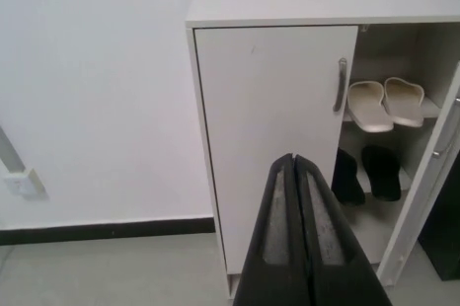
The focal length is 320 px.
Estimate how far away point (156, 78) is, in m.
0.746
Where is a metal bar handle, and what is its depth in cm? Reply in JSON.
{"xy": [342, 61], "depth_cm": 48.7}
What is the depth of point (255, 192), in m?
0.638
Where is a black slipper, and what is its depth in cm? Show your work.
Pixel: (381, 164)
Edges: (367, 173), (397, 172)
Size in pixels = √((397 − 367)² + (173 − 172)²) = 30 px
Actual size ≈ 7.3 cm
Distance = focal length × actual size ÷ size in pixels = 320 × 7.3 ÷ 30 = 77.9 cm
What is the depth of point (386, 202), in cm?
94.5
